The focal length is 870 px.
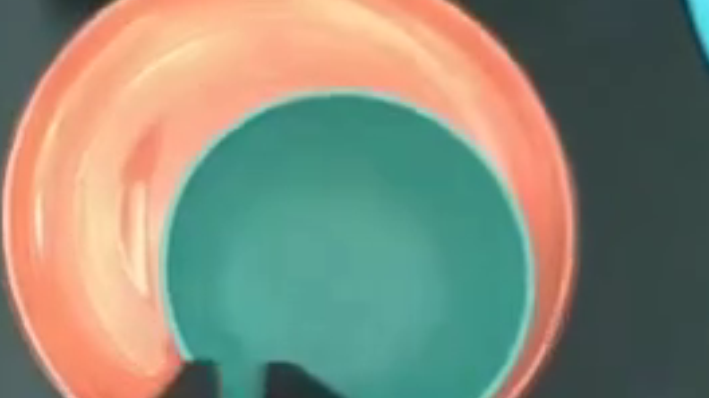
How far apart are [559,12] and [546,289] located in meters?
0.15

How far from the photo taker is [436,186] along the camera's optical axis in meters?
0.40

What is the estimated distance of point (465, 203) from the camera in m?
0.39

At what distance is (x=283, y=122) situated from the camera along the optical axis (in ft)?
1.26

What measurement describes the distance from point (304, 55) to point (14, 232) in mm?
167

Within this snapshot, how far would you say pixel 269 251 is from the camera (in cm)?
40.0

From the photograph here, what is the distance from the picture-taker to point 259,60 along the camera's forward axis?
43.7cm

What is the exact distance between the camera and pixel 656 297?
0.46m

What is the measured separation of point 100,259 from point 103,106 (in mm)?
75

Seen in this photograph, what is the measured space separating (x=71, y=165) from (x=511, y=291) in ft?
0.68

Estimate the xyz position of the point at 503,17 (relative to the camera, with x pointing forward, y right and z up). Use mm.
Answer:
(486, 74, 94)

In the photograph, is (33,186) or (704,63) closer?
(33,186)

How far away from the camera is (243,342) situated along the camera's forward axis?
0.39 metres

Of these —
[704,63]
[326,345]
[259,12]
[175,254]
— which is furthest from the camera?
[704,63]

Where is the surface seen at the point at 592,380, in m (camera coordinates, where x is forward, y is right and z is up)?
(0.441, 0.110, -0.087)

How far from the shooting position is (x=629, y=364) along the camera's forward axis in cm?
44.6

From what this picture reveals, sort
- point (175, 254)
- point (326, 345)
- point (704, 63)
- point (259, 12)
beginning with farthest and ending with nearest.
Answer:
point (704, 63) > point (259, 12) > point (326, 345) > point (175, 254)

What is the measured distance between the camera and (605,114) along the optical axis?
1.573 ft

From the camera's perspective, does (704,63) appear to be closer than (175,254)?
No

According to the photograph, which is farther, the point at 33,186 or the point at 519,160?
the point at 519,160

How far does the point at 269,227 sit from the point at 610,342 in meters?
0.17

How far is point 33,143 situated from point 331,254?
15.0 centimetres

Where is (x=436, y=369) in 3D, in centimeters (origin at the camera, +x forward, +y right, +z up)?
(37.9, 3.3, -7.2)
